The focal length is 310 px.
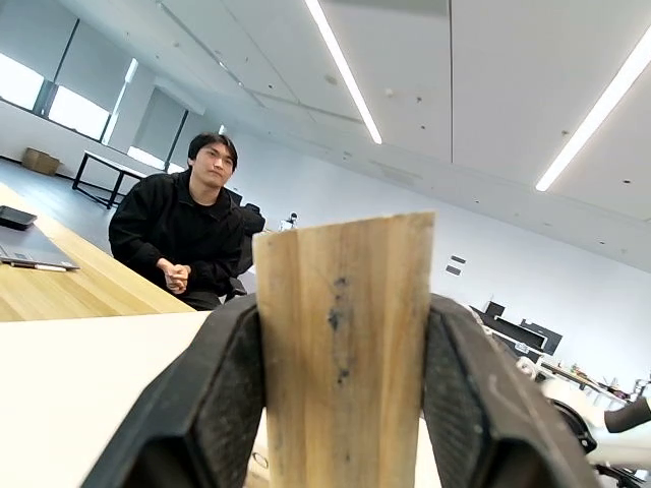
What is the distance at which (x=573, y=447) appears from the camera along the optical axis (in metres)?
0.048

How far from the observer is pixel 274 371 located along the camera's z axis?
8.0 centimetres

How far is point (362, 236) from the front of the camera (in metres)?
0.072

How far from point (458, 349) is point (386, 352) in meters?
0.018

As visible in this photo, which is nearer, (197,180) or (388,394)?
(388,394)

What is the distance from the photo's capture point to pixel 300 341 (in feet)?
0.251

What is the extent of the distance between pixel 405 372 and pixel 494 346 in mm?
22

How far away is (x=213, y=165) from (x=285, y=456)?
47.76 inches

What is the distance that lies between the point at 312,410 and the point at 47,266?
762mm

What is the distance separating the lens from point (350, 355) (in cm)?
7.5

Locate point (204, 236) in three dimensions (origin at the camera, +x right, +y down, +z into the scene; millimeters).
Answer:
(-519, -125, 1226)

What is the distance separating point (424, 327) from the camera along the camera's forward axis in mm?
76

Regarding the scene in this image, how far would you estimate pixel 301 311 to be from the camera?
0.075m

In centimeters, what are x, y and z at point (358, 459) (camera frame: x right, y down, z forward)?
(0.6, 5.0, 8.1)

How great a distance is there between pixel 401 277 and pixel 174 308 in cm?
70.7

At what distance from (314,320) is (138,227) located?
1268 mm

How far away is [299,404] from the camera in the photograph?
0.263 ft

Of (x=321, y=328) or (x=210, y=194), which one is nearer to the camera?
(x=321, y=328)

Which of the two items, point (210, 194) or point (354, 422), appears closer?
point (354, 422)

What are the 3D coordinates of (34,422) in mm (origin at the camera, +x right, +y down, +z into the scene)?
(-273, 140, 274)

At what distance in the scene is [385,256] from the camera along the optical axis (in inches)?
2.83
